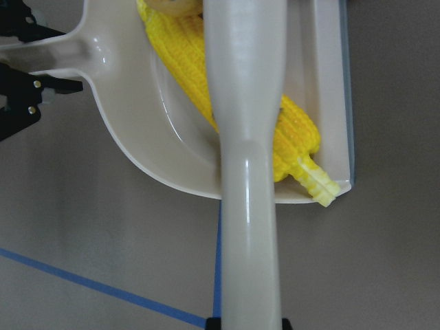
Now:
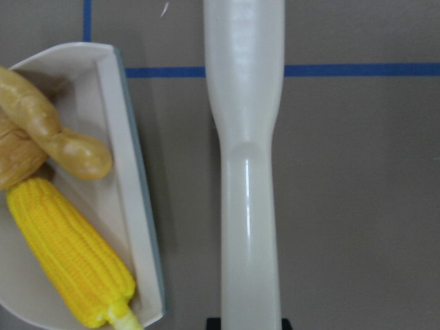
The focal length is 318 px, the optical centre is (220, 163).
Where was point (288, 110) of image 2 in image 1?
out of view
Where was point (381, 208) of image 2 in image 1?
out of view
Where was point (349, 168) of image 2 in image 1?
out of view
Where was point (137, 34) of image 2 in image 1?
out of view
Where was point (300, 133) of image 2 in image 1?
out of view
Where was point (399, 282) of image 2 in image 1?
out of view
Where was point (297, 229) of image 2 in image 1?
out of view
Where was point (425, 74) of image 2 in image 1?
out of view
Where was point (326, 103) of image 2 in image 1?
out of view
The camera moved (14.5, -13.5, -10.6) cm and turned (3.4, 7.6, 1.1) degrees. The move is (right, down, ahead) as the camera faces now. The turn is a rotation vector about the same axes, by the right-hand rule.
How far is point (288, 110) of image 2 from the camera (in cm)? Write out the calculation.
Match in image 1: out of view, so can't triangulate
Depth by eye ≈ 28.7 cm
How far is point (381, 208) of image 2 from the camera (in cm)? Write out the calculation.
Match in image 1: out of view, so can't triangulate
Depth by eye ≈ 27.0 cm
